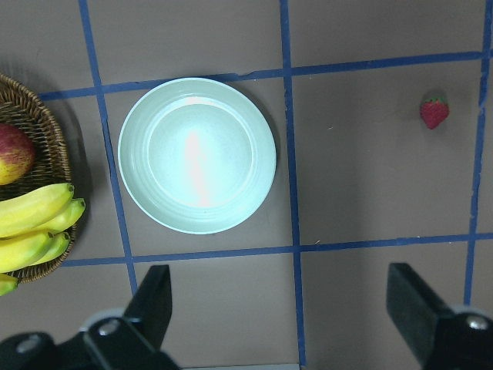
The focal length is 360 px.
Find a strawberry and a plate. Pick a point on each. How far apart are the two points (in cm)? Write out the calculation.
Strawberry: at (434, 111), depth ≈ 42.1 cm
Plate: at (197, 148), depth ≈ 46.1 cm
Offset in the image plane ≈ 28.6 cm
Depth offset = 46.1 − 42.1 = 4.0 cm
Total distance = √(offset in the image plane² + depth offset²) = √(28.6² + 4.0²) = 28.9 cm
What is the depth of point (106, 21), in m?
0.43
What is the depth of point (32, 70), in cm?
45.1
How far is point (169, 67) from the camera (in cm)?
44.5
